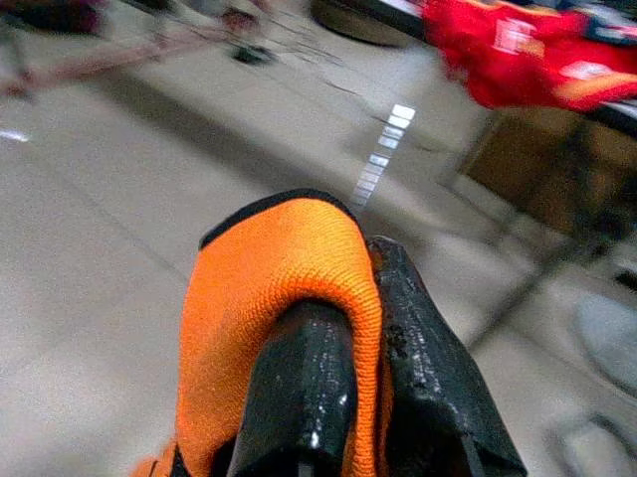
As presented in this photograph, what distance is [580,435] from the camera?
89.9 cm

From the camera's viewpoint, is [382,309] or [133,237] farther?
[133,237]

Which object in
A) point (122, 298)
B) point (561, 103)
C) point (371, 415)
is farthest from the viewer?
point (122, 298)

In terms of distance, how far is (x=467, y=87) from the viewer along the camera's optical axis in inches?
23.63

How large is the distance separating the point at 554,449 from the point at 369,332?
1055 mm

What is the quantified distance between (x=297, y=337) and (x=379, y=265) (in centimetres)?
2.8

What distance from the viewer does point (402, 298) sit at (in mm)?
71

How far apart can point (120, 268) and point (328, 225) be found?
956 millimetres

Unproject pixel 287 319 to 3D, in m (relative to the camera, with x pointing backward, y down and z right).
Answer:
(-0.067, 0.014, -0.005)

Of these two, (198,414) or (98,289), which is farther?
(98,289)

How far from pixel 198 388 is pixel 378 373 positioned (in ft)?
0.132

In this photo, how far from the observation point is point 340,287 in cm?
6.6

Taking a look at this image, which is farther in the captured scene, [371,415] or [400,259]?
[400,259]

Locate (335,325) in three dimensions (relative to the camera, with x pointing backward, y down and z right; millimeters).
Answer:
(-63, 14, 3)

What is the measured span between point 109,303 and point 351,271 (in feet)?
3.027

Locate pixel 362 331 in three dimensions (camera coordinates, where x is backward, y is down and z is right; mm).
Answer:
(-66, 16, 7)

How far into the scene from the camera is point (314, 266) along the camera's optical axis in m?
0.068

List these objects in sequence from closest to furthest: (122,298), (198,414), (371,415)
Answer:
(371,415) < (198,414) < (122,298)

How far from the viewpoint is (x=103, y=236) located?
3.148 ft

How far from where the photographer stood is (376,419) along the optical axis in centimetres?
6.3

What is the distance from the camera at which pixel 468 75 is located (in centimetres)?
58.5

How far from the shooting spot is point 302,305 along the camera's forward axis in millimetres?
67

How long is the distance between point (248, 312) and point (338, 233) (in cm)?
2.3
